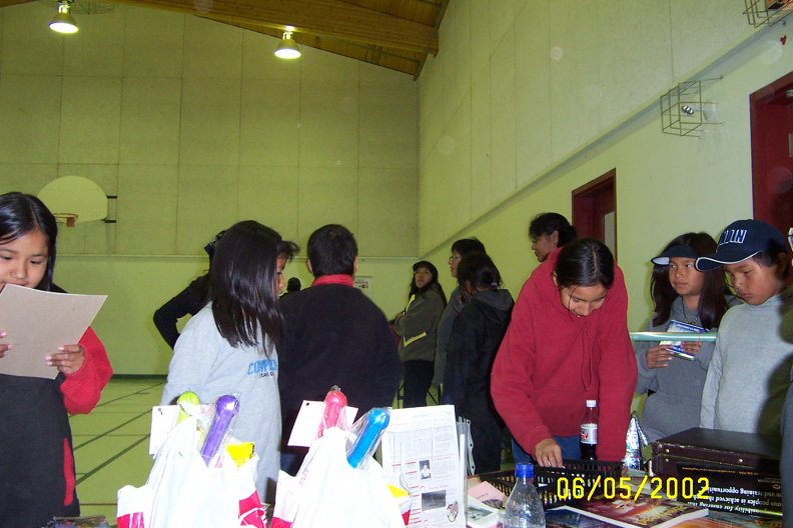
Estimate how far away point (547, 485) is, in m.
1.32
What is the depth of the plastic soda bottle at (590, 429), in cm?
154.3
